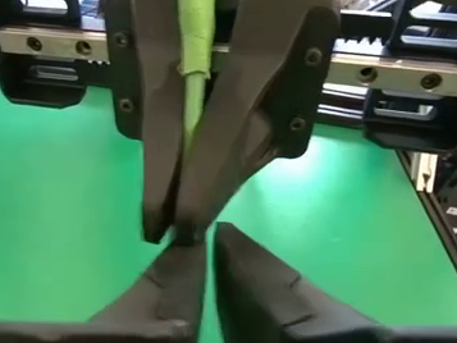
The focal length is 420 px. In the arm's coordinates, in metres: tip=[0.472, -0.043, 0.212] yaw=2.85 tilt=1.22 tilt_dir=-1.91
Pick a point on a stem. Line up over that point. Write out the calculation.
Stem: pixel (193, 23)
Going straight down, the gripper lands at: (208, 241)
Error right in the picture ≈ -0.011 m
Error up in the picture ≈ 0.029 m
Picture right, in the arm's axes = (cos(yaw), sin(yaw)) = (cos(2.85), sin(2.85)) = (-0.958, 0.287)
Picture up, in the arm's axes = (-sin(yaw), cos(yaw)) = (-0.287, -0.958)
Move = error right · picture right + error up · picture up = -0.011 · (-0.958, 0.287) + 0.029 · (-0.287, -0.958) = (0.002, -0.031) m
Target = tip + move = (0.472, -0.043) + (0.002, -0.031) = (0.474, -0.074) m
Length of the move = √(0.002² + (-0.031)²) = 0.031 m
Lined up already (within 0.02 m)? 0.031 ≥ 0.02, so no
